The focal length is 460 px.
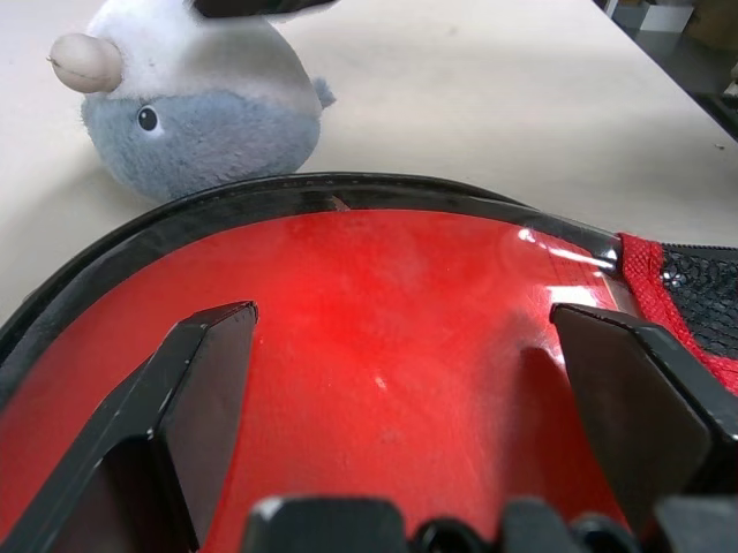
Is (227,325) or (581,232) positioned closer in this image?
(227,325)

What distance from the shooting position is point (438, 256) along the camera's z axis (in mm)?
130

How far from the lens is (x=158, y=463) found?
59mm

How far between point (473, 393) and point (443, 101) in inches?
7.05

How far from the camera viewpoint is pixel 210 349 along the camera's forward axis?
7.4cm

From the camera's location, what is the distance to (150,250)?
12.8cm

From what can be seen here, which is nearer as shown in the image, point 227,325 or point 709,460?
point 709,460

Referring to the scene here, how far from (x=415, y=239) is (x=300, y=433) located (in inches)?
2.55

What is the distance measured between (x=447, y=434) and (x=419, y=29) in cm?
30.1

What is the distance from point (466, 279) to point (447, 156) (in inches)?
3.66

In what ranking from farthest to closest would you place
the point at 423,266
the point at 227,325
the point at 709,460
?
the point at 423,266 → the point at 227,325 → the point at 709,460

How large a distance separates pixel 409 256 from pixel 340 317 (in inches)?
1.12

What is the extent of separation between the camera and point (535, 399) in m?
0.102

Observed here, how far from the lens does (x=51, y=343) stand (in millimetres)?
106

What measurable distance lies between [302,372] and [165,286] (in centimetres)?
4.6

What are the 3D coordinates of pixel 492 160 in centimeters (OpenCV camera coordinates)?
(5.4, -5.2, 20.0)

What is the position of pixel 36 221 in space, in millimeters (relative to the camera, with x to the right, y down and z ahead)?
(-114, -20, 154)

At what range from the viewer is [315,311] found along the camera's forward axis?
0.116m

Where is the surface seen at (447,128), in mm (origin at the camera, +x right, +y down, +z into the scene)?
(37, -72, 217)

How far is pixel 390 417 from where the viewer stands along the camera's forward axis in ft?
0.324

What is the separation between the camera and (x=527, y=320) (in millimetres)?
115

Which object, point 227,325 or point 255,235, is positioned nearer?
point 227,325

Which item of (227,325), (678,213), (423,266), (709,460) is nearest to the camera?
(709,460)
